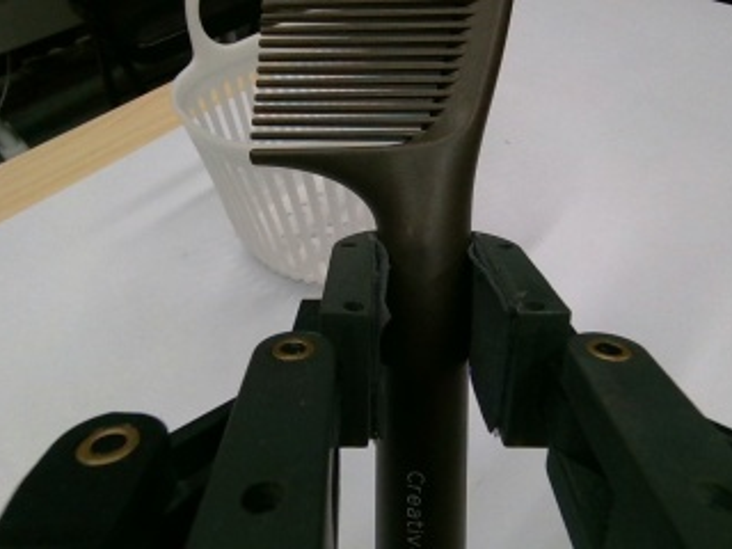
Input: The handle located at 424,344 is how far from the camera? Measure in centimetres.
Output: Maybe 9.5 centimetres.
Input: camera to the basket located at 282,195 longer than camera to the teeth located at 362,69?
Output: yes
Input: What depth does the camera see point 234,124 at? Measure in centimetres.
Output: About 24.1 centimetres.
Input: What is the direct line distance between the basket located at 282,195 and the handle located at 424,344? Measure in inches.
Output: They're about 4.9 inches apart.
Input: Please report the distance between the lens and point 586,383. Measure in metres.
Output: That's 0.065 metres.
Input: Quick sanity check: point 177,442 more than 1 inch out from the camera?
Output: yes
